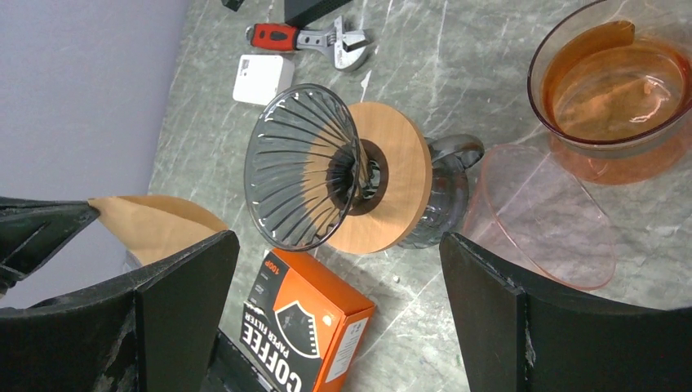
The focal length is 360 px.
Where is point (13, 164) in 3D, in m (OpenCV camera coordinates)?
(-0.580, -0.051, 0.600)

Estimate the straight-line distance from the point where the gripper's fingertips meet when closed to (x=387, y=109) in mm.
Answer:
148

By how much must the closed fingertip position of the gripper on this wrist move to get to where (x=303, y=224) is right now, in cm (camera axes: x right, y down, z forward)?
(-2.9, 0.3, 10.4)

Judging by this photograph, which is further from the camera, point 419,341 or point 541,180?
point 419,341

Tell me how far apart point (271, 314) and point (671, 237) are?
0.371m

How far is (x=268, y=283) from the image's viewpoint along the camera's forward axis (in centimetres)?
41.4

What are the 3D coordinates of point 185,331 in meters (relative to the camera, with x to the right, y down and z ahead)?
(-0.049, 0.041, 0.104)

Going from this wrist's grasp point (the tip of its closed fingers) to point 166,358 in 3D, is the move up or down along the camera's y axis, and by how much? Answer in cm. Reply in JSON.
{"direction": "down", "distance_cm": 2.5}

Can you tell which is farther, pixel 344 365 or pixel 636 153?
pixel 344 365

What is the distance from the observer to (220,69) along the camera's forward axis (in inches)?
24.16

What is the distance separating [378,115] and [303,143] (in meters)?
0.061

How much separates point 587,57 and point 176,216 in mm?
357

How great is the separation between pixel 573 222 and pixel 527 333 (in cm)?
24.6

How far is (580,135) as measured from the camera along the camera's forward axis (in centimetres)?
28.1

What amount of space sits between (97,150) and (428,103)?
660 mm

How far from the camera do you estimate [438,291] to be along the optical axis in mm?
346

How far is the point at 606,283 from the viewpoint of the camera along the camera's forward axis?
0.265 meters

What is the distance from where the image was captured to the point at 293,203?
0.878ft

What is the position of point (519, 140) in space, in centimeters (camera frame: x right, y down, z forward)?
(14.7, -4.8, 30.9)

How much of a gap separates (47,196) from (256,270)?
0.456 m

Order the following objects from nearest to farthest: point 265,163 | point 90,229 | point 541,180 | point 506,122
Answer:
point 265,163 < point 541,180 < point 506,122 < point 90,229

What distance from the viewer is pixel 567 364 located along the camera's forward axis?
0.063 metres

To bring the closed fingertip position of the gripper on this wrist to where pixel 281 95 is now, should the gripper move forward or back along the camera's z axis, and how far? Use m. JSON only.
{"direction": "forward", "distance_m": 0.094}

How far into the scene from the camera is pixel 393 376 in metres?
0.370

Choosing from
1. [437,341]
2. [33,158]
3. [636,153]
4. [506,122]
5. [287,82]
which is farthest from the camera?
[33,158]

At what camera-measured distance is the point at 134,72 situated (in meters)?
0.690

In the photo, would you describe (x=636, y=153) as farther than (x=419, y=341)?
No
